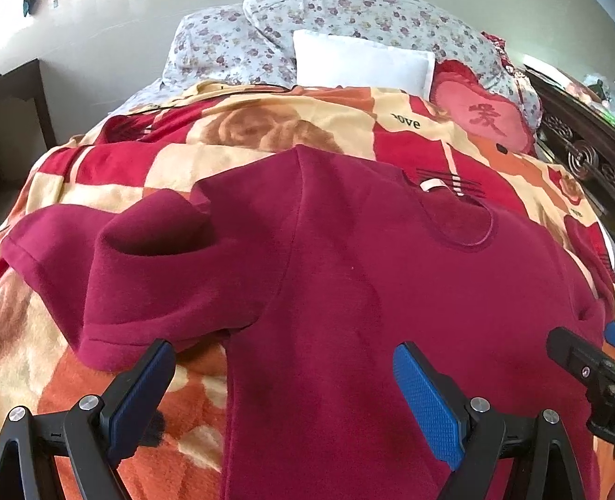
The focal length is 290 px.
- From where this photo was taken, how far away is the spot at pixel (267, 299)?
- 19.5 cm
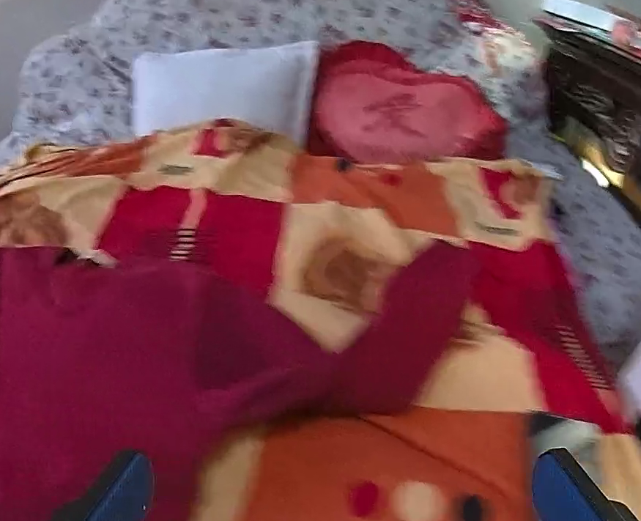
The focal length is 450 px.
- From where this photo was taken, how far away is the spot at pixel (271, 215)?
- 58.4 cm
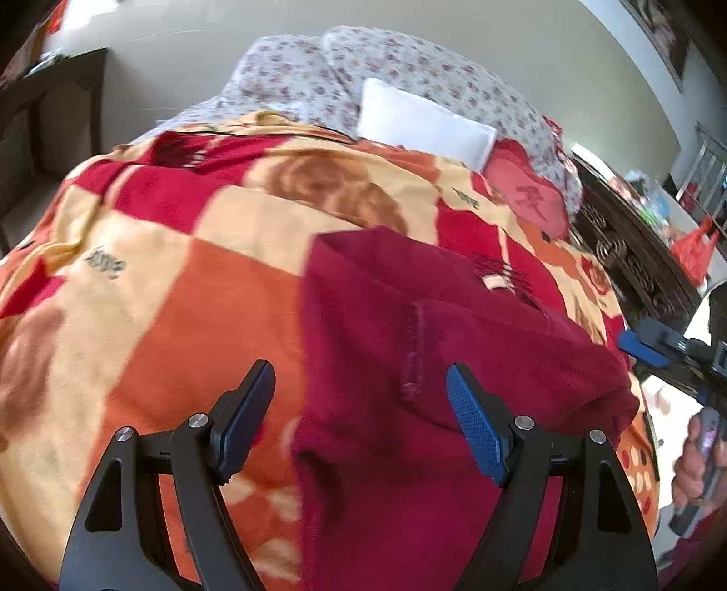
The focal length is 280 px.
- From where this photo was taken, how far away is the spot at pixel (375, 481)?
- 14.7 cm
